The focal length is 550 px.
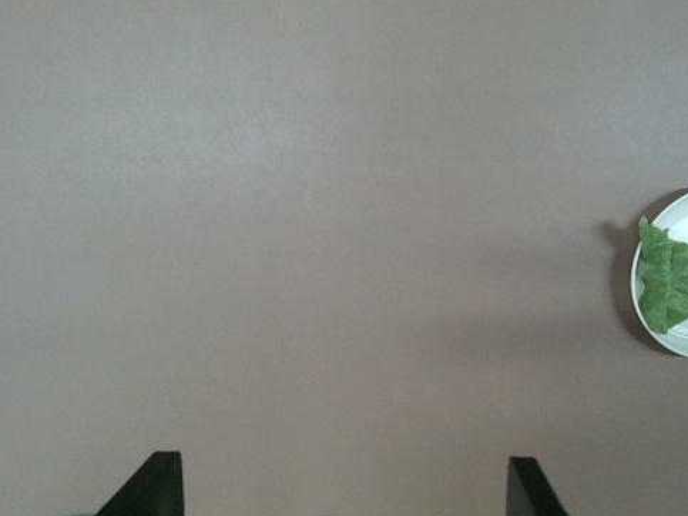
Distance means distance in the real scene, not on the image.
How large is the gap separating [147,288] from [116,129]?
7.19 inches

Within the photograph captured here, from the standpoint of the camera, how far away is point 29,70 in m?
0.632

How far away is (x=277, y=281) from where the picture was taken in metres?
0.646

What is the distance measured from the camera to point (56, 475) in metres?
0.702

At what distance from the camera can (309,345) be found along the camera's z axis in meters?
0.655

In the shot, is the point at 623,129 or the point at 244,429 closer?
the point at 623,129

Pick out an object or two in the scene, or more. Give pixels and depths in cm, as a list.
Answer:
- lettuce (671, 281): 59.4 cm

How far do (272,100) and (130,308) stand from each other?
0.294 m

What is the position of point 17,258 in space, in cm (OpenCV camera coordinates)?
(-37.8, 0.1, 66.5)

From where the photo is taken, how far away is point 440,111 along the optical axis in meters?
0.605

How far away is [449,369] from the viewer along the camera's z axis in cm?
64.6

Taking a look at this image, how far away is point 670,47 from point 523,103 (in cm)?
16.7

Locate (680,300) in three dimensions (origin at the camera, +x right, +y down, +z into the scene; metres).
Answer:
(0.384, 0.048, 0.602)

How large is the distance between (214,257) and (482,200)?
0.313 m

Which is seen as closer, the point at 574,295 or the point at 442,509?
the point at 574,295

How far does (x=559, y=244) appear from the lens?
61.5 centimetres

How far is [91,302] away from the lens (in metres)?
0.666
